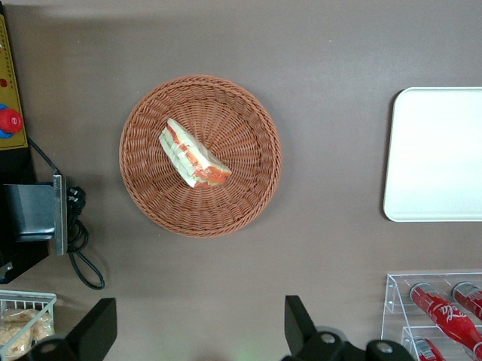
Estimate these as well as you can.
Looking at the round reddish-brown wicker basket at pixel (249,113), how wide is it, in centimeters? About 29.1 cm across.
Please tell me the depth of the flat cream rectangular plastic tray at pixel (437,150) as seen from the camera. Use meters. It's about 0.574 m away.
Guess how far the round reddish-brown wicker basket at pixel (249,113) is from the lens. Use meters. Somewhere near 0.526 m.
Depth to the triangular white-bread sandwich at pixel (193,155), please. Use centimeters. About 46.7 cm from the camera.
